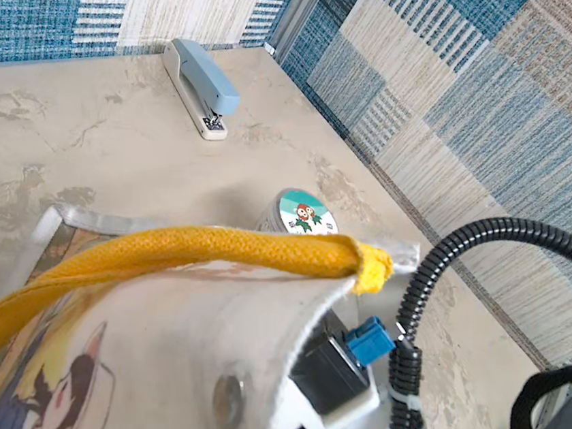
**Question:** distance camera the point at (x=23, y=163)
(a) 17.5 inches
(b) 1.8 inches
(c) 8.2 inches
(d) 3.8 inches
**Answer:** a

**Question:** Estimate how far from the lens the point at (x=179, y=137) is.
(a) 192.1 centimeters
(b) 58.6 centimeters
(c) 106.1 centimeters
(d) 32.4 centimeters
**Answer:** b

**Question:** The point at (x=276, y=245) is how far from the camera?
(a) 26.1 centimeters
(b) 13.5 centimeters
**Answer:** b

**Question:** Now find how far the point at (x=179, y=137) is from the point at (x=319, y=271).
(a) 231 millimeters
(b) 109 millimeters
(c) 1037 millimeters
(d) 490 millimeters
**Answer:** d

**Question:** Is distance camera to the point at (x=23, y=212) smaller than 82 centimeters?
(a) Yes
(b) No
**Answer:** a

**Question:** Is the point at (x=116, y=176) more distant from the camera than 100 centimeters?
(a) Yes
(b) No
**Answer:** b

